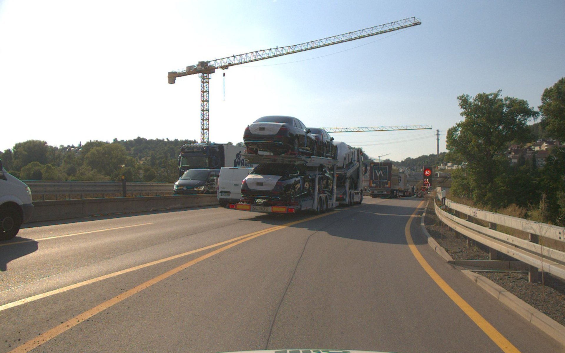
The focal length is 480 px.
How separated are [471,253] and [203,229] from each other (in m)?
7.20

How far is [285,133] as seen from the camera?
54.9 feet

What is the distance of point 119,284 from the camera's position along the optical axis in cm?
647

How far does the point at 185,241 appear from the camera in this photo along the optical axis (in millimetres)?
10762

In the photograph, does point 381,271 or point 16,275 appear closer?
point 16,275

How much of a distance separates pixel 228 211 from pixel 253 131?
520 cm

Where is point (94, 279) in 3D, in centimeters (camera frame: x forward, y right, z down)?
(690, -280, 146)

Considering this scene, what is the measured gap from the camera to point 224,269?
790cm

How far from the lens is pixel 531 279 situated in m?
7.27

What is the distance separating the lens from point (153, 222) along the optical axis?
14910 millimetres

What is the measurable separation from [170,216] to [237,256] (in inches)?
348

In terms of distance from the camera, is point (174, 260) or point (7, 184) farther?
point (7, 184)

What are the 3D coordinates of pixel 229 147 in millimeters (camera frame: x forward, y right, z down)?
(36899, -4479, -1928)

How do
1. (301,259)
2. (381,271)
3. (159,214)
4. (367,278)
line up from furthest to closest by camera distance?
(159,214)
(301,259)
(381,271)
(367,278)

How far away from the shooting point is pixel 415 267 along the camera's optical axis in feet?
27.5

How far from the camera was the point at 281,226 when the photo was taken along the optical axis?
581 inches

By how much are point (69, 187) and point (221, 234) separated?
19.3m

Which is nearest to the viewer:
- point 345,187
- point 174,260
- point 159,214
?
point 174,260

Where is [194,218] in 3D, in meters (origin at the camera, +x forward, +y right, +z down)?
(16.98, -3.32, 1.52)

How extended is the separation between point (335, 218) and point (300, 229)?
505 cm

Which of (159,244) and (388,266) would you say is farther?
(159,244)

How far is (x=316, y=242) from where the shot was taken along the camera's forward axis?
1123cm

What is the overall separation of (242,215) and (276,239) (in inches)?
270
